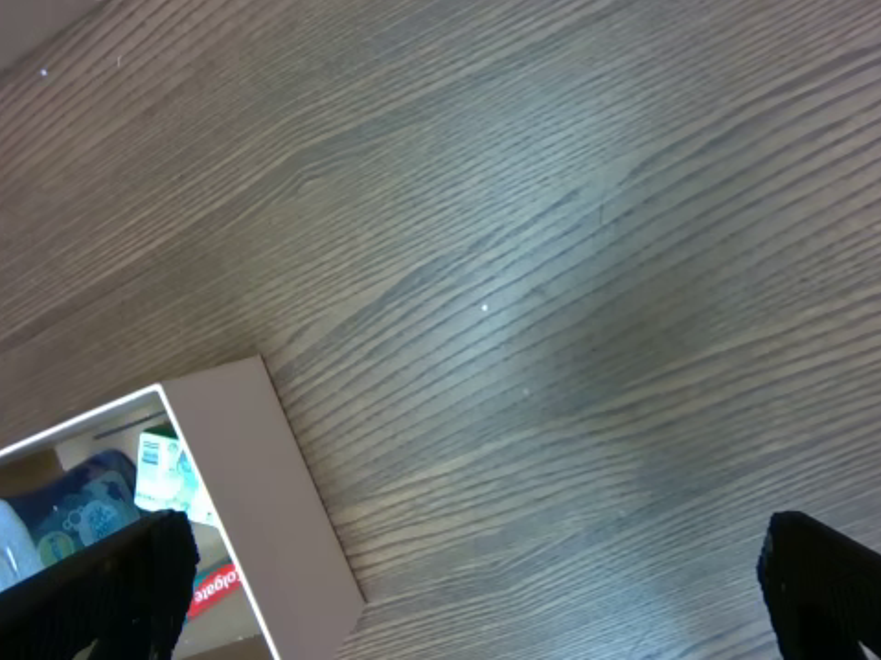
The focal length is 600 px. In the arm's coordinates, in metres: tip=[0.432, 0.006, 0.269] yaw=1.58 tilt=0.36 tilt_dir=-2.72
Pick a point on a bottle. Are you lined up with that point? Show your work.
Bottle: pixel (19, 532)
Spot straight below the gripper: (538, 339)
Offset right in the image ≈ -0.282 m
Offset up in the image ≈ -0.105 m
Image right, in the arm's axes = (cos(yaw), sin(yaw)) = (cos(1.58), sin(1.58)) = (-0.009, 1.000)
Image up, in the arm's axes = (-sin(yaw), cos(yaw)) = (-1.000, -0.009)
Move = offset right × image right + offset up × image up = -0.282 × (-0.009, 1.000) + (-0.105) × (-1.000, -0.009) = (0.108, -0.281) m
Goal = tip + move = (0.432, 0.006) + (0.108, -0.281) = (0.540, -0.275) m
Distance to move = √(0.108² + (-0.281)²) = 0.301 m
Lined up (within 0.02 m)? 0.301 ≥ 0.02, so no
